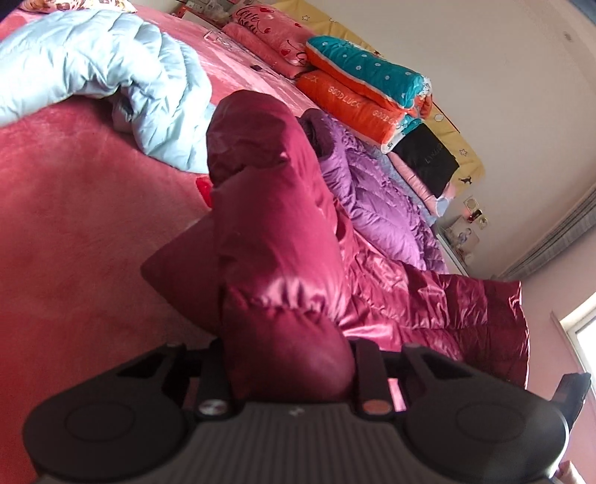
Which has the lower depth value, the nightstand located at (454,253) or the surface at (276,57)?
The surface at (276,57)

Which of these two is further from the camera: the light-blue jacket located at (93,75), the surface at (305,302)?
The light-blue jacket located at (93,75)

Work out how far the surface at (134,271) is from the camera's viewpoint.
About 16.3 centimeters

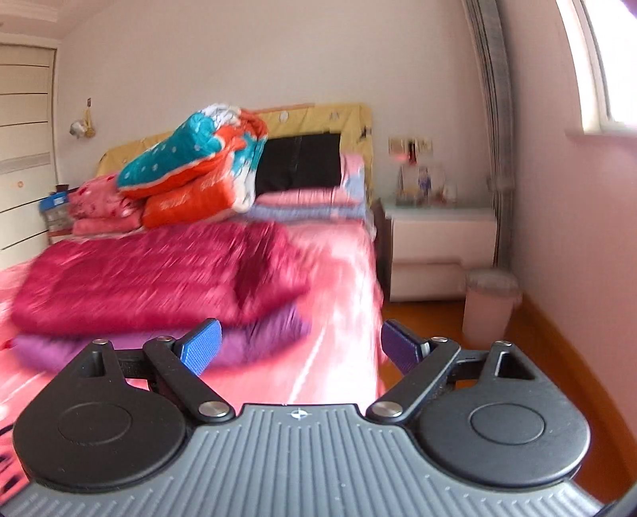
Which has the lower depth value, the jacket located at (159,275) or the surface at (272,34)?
The jacket located at (159,275)

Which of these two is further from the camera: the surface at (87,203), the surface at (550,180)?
The surface at (87,203)

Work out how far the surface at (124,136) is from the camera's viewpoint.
About 172.7 centimeters

